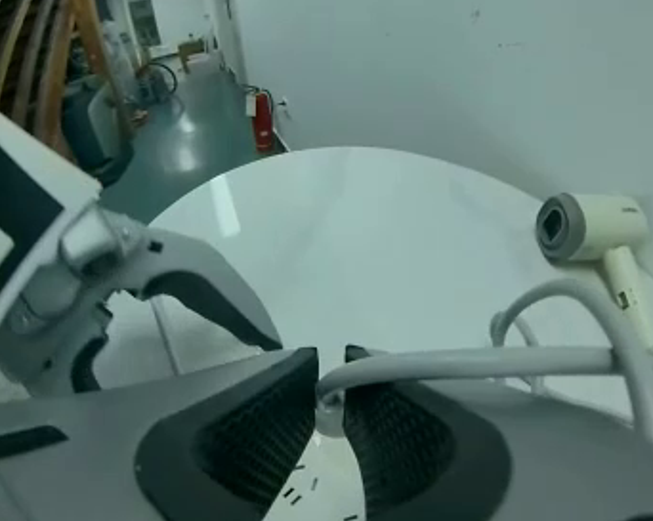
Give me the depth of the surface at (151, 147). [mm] 1982mm.
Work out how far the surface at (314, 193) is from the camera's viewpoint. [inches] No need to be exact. Approximately 15in.
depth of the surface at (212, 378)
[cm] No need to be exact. Approximately 8cm.
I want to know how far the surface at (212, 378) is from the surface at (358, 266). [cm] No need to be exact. Looks like 22cm.
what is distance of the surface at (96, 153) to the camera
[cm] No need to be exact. About 152cm from the camera.
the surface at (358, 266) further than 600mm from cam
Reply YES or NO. NO
